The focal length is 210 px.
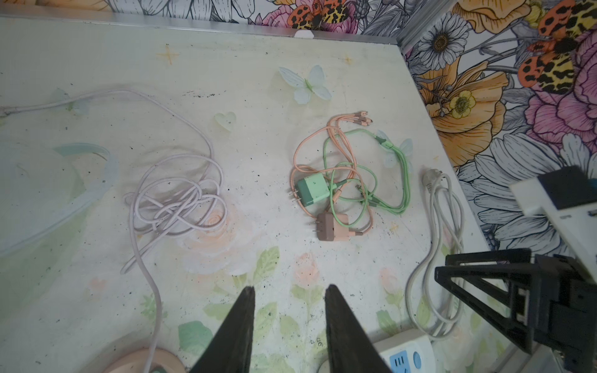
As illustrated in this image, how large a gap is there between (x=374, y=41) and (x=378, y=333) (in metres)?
0.638

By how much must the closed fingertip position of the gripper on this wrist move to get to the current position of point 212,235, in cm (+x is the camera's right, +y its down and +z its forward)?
(-11.0, 2.1, 19.6)

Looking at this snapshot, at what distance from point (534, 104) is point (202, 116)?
65.8 cm

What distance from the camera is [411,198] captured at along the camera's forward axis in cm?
44.5

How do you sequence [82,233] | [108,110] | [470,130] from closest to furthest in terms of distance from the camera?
[82,233], [108,110], [470,130]

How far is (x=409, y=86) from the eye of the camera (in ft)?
1.834

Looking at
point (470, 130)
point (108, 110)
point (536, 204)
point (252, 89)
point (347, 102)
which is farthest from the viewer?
point (470, 130)

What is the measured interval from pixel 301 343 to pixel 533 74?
65.3 centimetres

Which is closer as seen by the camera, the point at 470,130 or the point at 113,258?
the point at 113,258

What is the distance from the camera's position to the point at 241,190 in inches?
12.67

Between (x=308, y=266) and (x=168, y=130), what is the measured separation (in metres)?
0.285

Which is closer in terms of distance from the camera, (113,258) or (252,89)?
(113,258)

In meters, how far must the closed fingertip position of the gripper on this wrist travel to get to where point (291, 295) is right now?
0.235

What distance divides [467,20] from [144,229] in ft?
2.575

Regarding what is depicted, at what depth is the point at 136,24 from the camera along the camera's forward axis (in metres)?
0.339

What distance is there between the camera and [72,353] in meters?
0.214

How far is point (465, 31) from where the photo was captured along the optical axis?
20.29 inches

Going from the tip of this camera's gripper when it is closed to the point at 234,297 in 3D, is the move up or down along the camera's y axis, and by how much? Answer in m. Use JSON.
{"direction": "down", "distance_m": 0.095}

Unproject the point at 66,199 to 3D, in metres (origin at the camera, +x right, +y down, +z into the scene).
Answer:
(-0.266, 0.021, 0.246)

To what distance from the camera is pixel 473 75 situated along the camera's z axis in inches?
20.41

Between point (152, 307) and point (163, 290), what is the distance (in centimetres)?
1.9

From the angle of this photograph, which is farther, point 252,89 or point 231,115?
point 252,89

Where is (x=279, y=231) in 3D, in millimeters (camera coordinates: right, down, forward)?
(-19, 73, 325)

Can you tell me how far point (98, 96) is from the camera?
289 millimetres

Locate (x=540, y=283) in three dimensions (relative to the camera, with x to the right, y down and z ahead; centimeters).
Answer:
(20.4, 7.9, 17.2)

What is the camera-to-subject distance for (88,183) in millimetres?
258

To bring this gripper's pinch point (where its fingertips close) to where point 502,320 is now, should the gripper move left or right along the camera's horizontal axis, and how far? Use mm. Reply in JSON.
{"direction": "right", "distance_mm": 191}
